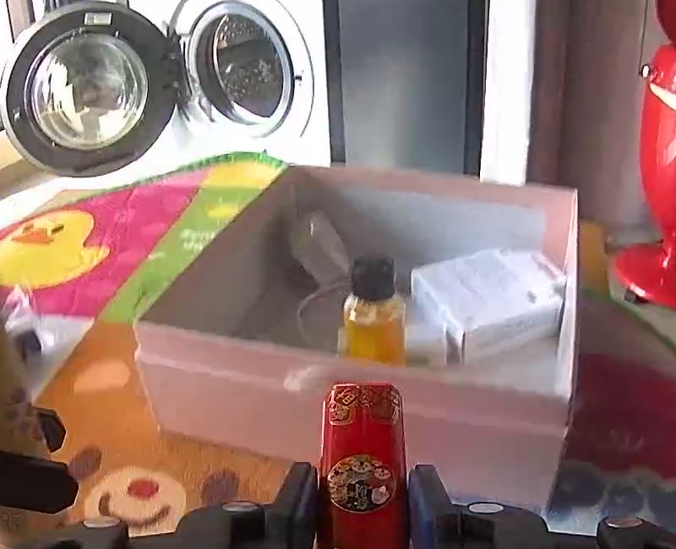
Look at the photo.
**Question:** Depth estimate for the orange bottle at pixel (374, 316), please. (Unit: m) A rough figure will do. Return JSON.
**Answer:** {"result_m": 0.30}

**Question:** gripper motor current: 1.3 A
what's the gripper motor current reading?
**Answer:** The gripper motor current is 1.3 A.

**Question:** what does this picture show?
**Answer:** A gripper is holding a red and gold item near an open pink box of small things on a cartoon-print mat, with a washing machine behind.

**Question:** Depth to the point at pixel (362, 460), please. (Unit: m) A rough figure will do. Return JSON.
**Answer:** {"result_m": 0.13}

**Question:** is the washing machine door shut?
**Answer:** No, it's open.

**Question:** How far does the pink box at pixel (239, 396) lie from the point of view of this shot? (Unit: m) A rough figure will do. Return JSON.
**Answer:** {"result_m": 0.29}

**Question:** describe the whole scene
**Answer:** A gripper holds a shiny red item with gold decoration in front of an open pink box on a colorful cartoon-print mat. Inside the box are a black-capped bottle of orange-yellow liquid, a white carton and a few other pale items. A front-loading washer with its door open is in the background, and a glossy red object stands on the right.

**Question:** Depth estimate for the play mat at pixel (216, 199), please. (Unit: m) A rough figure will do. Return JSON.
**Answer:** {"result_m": 0.56}

